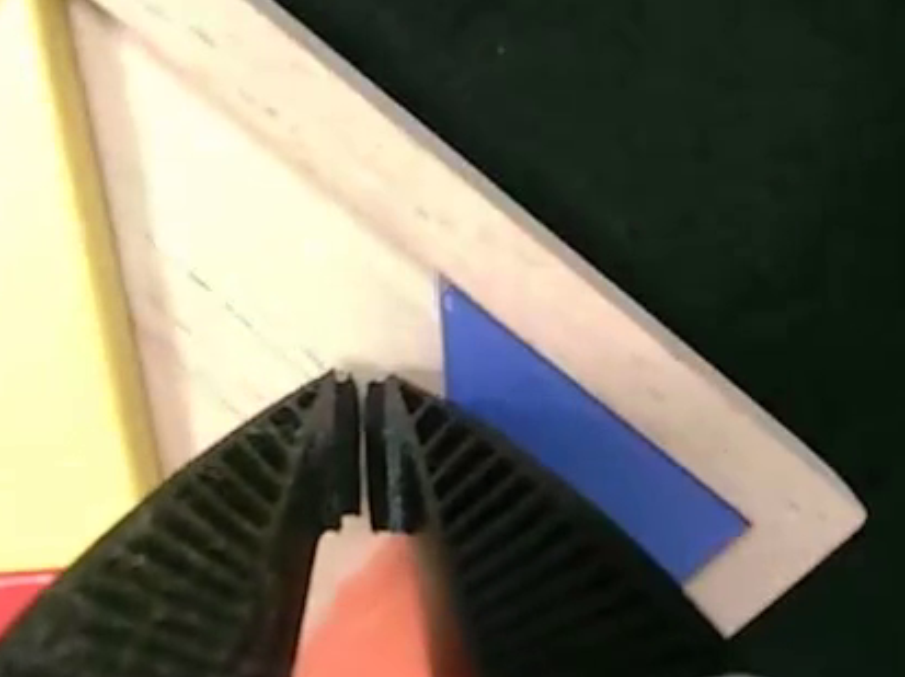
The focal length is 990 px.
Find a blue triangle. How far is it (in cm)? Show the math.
Location: (502, 380)
Edge pixels: (442, 333), (716, 553)
Span in pixels = sqrt((716 - 442)**2 + (553 - 333)**2) = 351 px
Physical span ~ 4.5 cm
Distance from the camera = focal length * physical span / span in pixels = 990 * 4.5 / 351 = 12.7 cm
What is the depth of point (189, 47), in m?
0.10
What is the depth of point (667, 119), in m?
0.11
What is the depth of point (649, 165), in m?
0.11
